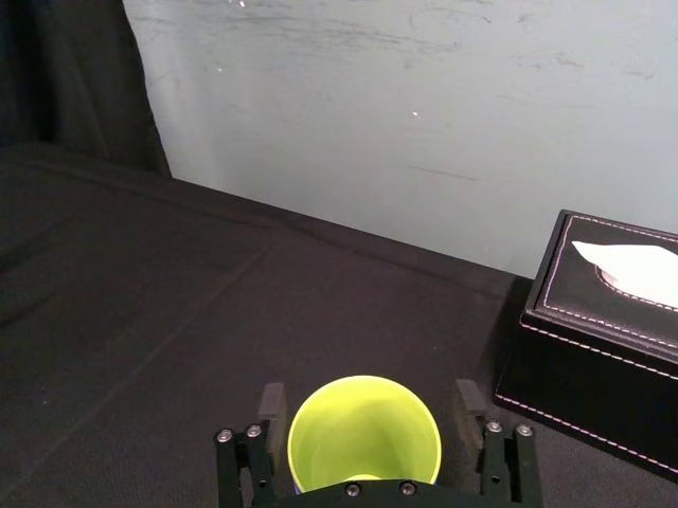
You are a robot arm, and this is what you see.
Can you tell how far the black tissue box located at (x=603, y=359) is from the camera (centimetres)? Round it. Answer in a sentence.

From where the picture was taken, the black tissue box located at (x=603, y=359) is about 23 cm away.

Can you tell how far the spot at (x=451, y=351) is from the camera (centimetres)? Round it. Answer in a sentence.

From where the picture was taken, the spot at (x=451, y=351) is about 34 cm away.

Can you tell how far the yellow-green cup located at (x=364, y=439) is from the camera (centimetres)? Round it. Answer in a sentence.

From where the picture was taken, the yellow-green cup located at (x=364, y=439) is about 22 cm away.

